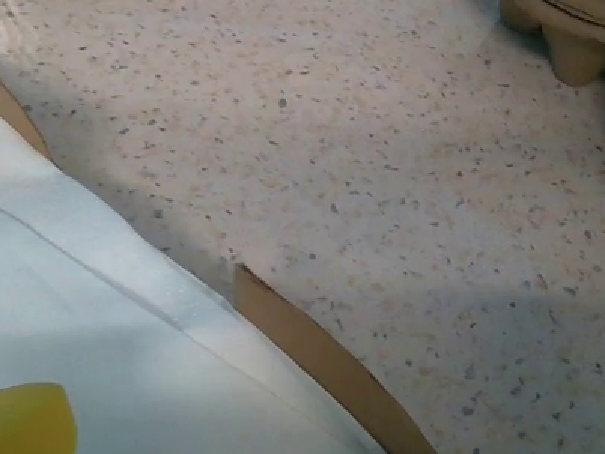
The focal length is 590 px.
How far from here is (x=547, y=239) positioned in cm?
19.7

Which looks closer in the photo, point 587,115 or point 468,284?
point 468,284

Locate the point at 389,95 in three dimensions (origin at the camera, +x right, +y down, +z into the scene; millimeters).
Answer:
(36, -55, 241)

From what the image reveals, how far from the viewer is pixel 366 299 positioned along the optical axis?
0.184m

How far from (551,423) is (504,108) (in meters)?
0.130

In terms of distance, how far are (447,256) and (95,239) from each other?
108 millimetres

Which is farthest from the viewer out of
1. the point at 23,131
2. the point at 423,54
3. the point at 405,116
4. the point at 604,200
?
the point at 423,54

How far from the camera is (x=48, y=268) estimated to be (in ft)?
0.490

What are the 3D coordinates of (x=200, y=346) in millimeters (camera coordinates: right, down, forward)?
(-23, 28, 140)

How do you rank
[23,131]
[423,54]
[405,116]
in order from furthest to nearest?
[423,54] → [405,116] → [23,131]

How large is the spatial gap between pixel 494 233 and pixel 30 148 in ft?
0.494

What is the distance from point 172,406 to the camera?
0.437 feet

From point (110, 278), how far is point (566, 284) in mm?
139

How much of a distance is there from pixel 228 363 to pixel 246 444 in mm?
18

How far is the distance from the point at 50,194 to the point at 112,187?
47 mm

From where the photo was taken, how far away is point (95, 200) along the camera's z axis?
16.7 centimetres

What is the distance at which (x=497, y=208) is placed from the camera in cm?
20.5

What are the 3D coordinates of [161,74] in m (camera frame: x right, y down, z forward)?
(-0.058, -0.064, 0.247)

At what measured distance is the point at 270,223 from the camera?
0.201 meters

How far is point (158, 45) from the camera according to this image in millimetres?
259

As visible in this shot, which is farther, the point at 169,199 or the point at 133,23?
the point at 133,23

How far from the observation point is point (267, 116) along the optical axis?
0.763ft
